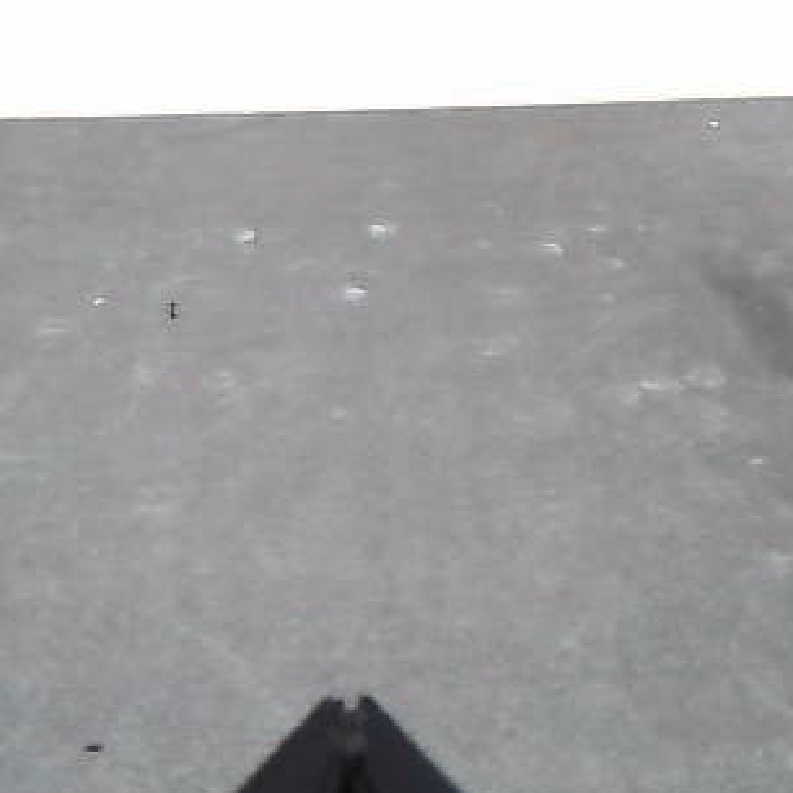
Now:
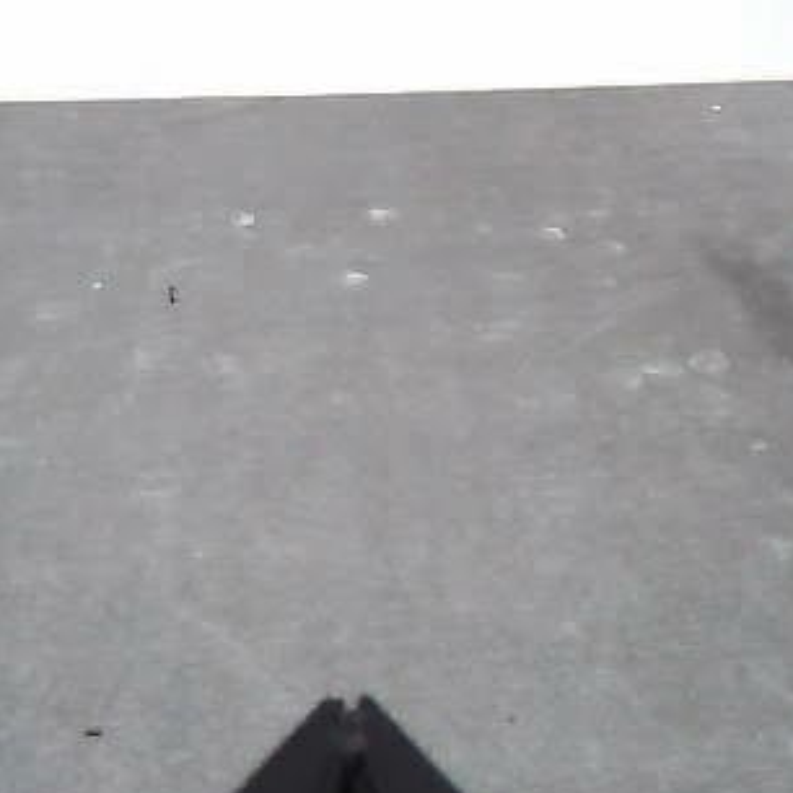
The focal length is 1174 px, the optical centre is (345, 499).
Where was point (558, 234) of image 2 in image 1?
[557, 250]
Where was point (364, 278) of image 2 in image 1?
[363, 294]
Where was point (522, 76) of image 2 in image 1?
[520, 92]
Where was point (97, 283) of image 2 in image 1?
[98, 299]
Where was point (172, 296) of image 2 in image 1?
[172, 312]
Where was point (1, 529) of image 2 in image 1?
[2, 545]
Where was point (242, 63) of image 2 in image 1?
[242, 80]
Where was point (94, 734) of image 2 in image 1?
[94, 749]
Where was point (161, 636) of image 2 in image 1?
[162, 651]
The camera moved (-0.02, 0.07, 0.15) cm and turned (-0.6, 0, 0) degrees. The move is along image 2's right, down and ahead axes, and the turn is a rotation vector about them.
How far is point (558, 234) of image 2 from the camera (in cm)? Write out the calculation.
Match in image 1: (557, 250)
Lens distortion: small
Without the rotation = (557, 250) rotated by (0.6, 0, 0) degrees = (557, 237)
Disparity in y = 237 - 234 = 3 px, too small to triangulate
Estimated depth ≈ 53.0 cm
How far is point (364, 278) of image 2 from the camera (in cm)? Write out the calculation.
Match in image 1: (363, 294)
Lens distortion: small
Without the rotation = (363, 294) rotated by (0.6, 0, 0) degrees = (363, 281)
Disparity in y = 281 - 278 = 3 px, too small to triangulate
Estimated depth ≈ 49.6 cm
